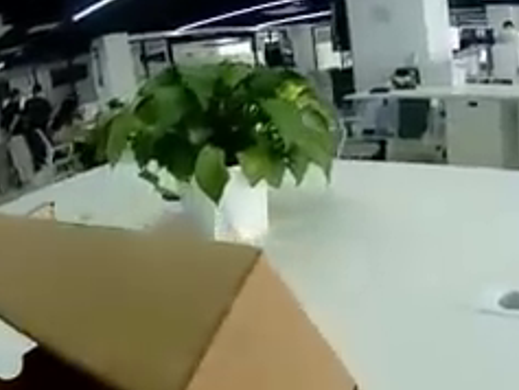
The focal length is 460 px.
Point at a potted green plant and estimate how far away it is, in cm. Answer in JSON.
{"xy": [211, 134], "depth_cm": 63.0}
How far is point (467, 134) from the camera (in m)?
2.94
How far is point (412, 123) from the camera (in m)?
4.30
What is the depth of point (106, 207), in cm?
110.6
